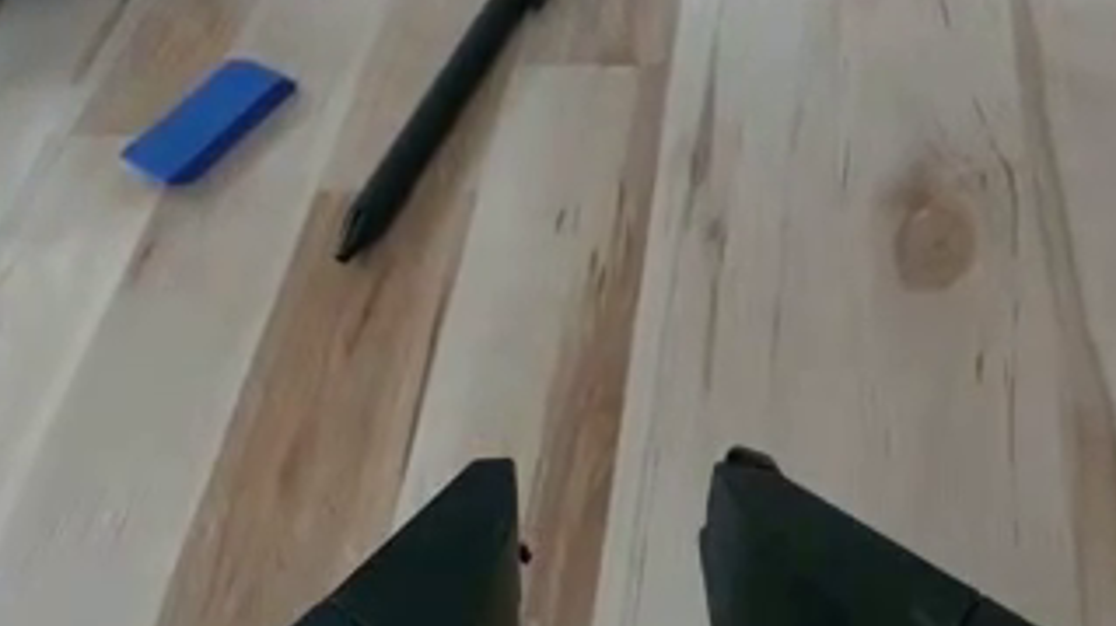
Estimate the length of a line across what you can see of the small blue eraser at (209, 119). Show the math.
True span ≈ 4.5 cm
Edge pixels: (148, 175), (267, 67)
Apparent span = √((267 - 148)² + (175 - 67)²) = 161 px
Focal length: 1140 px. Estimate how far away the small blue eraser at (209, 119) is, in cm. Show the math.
Depth = focal length × true span / apparent span = 1140 × 4.5 / 161 = 31.9 cm
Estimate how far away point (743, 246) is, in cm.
26.0
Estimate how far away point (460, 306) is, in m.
0.261
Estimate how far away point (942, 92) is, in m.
0.281
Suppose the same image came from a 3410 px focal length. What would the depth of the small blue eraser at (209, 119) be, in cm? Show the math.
Depth = focal length × true span / apparent span = 3410 × 4.5 / 161 = 95.3 cm
